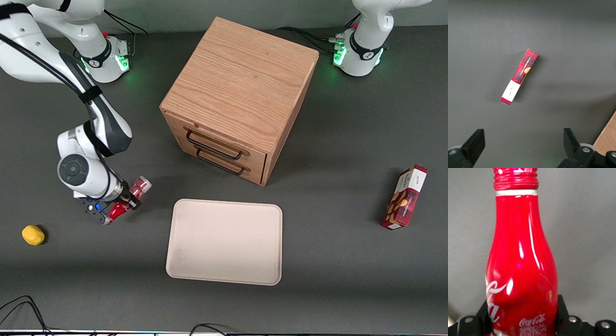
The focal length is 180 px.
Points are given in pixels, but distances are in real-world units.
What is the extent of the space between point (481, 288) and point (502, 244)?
16.0 centimetres

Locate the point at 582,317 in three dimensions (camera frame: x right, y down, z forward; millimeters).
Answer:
(74, 96, 266)

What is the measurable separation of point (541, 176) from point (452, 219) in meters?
0.127

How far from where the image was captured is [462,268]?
24.5cm

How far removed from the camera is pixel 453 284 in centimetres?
25.0

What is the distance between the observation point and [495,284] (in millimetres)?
115

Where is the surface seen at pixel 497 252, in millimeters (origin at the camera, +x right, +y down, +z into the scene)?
(-22, 0, 114)

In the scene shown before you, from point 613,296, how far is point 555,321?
16.5cm

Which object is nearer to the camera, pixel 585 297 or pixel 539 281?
pixel 539 281

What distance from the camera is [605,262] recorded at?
0.249 meters

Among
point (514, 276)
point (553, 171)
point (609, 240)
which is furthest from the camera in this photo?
point (609, 240)

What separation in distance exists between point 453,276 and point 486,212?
99 mm

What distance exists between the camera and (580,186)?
226mm

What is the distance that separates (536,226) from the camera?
0.372ft

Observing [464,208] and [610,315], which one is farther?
[610,315]

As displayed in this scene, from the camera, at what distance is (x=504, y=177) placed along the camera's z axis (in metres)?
0.102

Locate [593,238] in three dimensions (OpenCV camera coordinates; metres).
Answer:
(0.084, -0.018, 0.241)

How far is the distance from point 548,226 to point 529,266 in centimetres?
13.4

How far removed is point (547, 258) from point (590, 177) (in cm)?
16.0

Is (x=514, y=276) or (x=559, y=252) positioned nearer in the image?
(x=514, y=276)

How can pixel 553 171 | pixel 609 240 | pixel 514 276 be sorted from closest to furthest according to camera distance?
pixel 514 276, pixel 553 171, pixel 609 240

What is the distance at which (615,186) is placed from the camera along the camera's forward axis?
0.743ft

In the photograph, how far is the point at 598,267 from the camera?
250 millimetres
